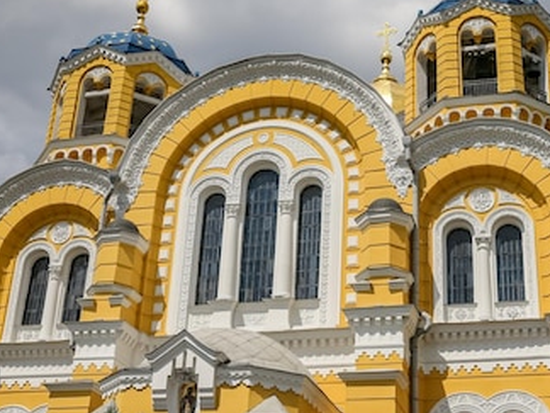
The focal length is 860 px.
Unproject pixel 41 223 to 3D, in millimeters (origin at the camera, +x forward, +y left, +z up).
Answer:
(23828, 6356, -472)

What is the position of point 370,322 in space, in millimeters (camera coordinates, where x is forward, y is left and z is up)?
(17932, -2018, -2427)

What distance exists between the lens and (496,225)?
20022 millimetres

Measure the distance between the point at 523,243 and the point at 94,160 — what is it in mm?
12081

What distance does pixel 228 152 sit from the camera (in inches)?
883

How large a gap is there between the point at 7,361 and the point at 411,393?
10.4 meters

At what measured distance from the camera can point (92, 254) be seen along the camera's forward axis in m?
22.8

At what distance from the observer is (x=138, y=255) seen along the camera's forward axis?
69.4 feet

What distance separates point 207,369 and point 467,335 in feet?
20.1

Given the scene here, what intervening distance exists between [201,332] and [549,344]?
7.44 metres

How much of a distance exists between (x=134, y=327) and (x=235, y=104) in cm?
635

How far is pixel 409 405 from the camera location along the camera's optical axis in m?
18.0

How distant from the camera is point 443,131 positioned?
20.7 meters

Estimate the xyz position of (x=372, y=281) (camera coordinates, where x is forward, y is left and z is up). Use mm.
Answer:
(18383, -2102, -1607)

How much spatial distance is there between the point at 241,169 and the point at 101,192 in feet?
13.3

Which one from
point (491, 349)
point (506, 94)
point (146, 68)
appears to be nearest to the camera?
point (491, 349)

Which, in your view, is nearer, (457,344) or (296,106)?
(457,344)

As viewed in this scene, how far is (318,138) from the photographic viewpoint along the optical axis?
21854mm

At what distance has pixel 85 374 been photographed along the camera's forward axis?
19.6m

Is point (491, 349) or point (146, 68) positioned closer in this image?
point (491, 349)

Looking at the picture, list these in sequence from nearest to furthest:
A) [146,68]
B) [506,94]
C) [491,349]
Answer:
[491,349], [506,94], [146,68]

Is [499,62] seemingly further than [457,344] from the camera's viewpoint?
Yes

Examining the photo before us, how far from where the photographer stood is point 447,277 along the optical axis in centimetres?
1977
